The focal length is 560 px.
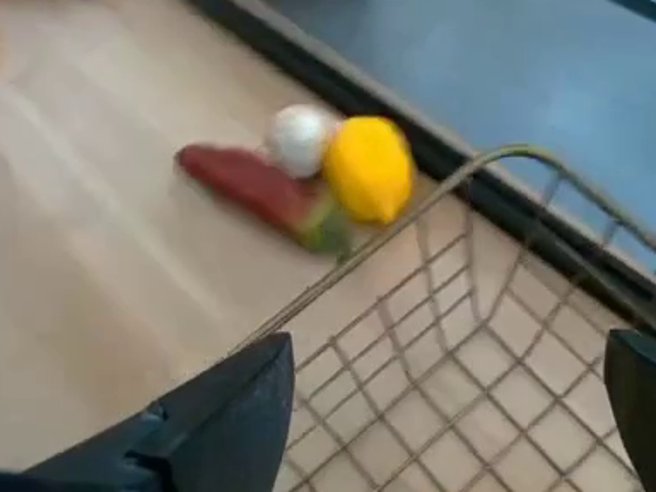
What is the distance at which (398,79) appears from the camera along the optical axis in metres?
1.567

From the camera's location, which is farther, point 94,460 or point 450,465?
point 450,465

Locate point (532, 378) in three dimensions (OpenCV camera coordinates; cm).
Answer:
(11.3, 7.3, 29.5)

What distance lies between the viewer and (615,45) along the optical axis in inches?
59.48

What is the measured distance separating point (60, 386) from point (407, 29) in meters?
1.546

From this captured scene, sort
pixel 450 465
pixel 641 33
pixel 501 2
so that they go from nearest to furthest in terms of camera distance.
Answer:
pixel 450 465 → pixel 641 33 → pixel 501 2

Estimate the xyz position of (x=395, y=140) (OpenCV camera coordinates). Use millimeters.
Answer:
(42, -64, 338)

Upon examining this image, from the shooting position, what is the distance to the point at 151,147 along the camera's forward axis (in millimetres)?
416

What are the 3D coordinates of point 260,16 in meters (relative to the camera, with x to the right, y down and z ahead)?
(-0.050, -0.176, 0.441)

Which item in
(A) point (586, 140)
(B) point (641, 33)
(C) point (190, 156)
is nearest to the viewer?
(C) point (190, 156)

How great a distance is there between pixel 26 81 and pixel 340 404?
0.372 metres

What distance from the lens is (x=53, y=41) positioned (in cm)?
48.7

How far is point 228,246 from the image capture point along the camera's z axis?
1.206ft

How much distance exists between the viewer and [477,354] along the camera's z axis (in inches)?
12.10

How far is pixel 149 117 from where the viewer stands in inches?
16.95

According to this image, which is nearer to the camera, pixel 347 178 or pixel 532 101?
pixel 347 178

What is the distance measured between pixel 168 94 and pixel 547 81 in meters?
1.319

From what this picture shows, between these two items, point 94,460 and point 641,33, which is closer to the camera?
point 94,460

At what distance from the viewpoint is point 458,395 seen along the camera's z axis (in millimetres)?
299

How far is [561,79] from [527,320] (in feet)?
4.525

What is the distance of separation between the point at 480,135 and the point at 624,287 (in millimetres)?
1201

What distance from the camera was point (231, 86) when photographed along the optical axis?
432mm

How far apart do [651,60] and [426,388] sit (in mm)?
1556
